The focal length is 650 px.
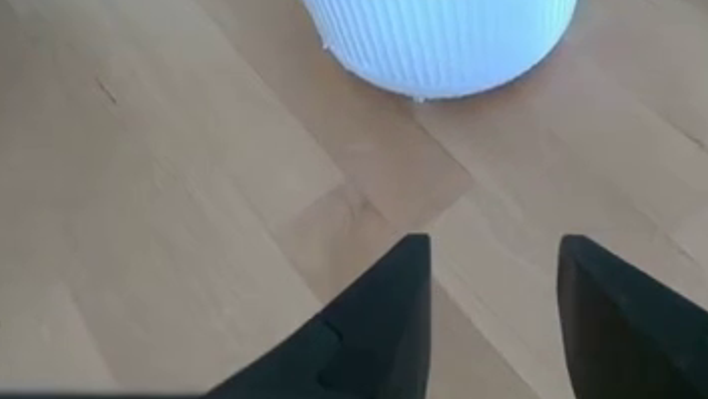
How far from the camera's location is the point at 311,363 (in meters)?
0.066

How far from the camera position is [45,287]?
351mm

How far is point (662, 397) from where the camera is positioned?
0.066 meters

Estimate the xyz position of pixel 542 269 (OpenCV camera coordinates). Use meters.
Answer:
(0.087, 0.032, 0.294)

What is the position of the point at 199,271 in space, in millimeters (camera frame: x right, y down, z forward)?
(-74, 35, 335)

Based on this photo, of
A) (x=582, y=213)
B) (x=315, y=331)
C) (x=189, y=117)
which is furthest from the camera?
(x=189, y=117)

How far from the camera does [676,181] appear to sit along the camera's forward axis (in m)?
0.299

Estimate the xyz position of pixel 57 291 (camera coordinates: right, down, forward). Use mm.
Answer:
(-145, 45, 348)

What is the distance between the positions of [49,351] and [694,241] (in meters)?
0.306

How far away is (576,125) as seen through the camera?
1.073 feet

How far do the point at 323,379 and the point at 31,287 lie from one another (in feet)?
1.086

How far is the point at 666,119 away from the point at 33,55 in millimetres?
385

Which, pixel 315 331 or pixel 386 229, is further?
pixel 386 229

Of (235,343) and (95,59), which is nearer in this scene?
(235,343)

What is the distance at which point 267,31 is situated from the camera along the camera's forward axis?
40.8 centimetres

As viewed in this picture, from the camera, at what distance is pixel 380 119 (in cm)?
35.6

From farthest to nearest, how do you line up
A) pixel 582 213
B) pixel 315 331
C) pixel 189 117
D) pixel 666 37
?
1. pixel 189 117
2. pixel 666 37
3. pixel 582 213
4. pixel 315 331

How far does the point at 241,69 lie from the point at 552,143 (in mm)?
188

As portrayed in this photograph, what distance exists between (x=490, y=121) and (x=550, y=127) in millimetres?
32

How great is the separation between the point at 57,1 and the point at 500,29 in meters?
0.322

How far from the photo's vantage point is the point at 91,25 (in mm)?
444

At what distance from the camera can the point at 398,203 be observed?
12.92 inches

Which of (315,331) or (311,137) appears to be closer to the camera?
(315,331)
